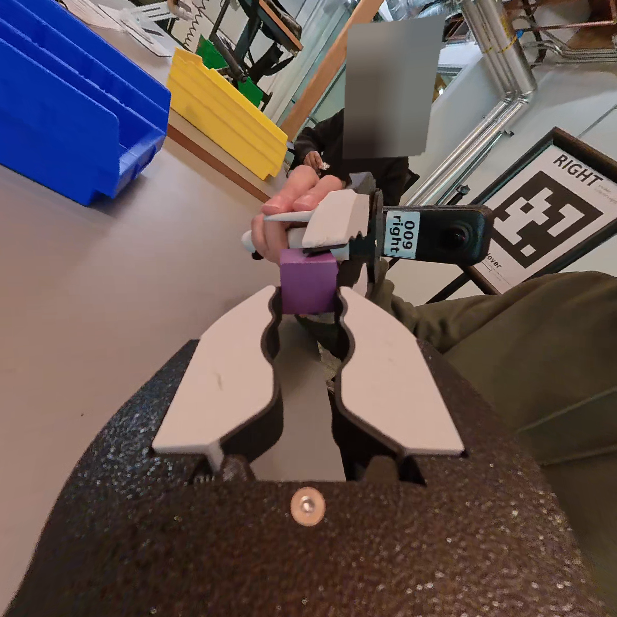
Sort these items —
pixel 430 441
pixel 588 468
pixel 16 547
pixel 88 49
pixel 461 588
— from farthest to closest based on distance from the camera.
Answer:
pixel 88 49 → pixel 588 468 → pixel 16 547 → pixel 430 441 → pixel 461 588

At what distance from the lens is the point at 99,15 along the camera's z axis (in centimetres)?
75.5

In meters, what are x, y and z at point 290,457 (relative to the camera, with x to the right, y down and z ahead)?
(-0.016, 0.132, 0.249)

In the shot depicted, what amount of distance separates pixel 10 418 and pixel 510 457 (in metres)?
0.226

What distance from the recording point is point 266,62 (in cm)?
251.1

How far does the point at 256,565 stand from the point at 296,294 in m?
0.096

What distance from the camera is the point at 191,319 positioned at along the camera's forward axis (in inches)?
11.09

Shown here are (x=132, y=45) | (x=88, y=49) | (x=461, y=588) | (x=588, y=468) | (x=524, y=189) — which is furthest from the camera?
(x=132, y=45)

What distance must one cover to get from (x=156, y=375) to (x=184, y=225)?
1.170ft

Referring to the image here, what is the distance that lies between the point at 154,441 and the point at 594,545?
320mm

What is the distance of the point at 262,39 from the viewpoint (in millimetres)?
3790

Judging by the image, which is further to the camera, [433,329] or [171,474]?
[433,329]

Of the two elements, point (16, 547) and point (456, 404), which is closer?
point (456, 404)

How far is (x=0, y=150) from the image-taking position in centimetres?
24.9

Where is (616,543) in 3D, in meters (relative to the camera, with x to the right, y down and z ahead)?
(0.222, 0.169, 0.199)

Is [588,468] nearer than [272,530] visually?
No

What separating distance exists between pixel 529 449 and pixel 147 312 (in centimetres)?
38.2

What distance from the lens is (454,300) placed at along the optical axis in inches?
16.74

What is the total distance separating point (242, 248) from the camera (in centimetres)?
45.1

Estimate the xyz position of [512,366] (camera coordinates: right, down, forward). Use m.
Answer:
(0.232, 0.065, 0.317)

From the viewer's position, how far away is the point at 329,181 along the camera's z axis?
0.195m

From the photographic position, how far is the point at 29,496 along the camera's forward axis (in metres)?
0.138

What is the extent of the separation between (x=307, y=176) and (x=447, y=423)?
0.584ft
